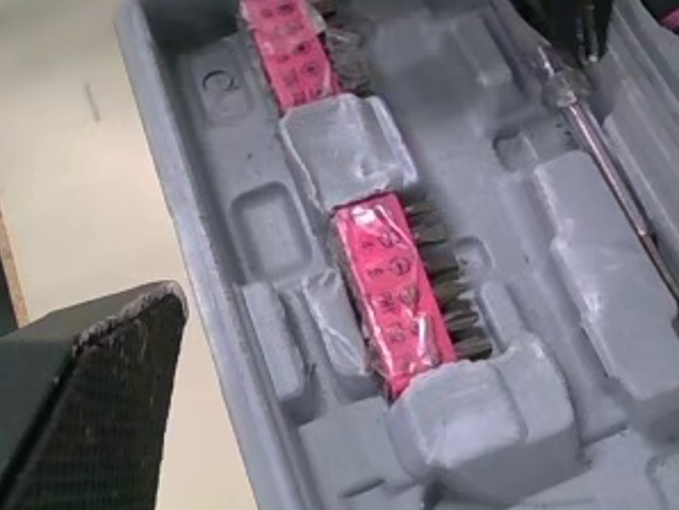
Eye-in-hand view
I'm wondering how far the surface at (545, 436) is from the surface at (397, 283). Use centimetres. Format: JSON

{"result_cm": 4.5}

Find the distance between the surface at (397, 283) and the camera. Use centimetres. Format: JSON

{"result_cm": 19.5}

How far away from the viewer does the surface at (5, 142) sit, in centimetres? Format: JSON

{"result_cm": 30.3}

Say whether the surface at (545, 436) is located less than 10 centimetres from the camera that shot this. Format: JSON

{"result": false}

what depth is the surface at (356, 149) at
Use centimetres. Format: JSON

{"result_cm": 21.4}

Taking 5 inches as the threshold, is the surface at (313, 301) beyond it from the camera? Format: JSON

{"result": true}

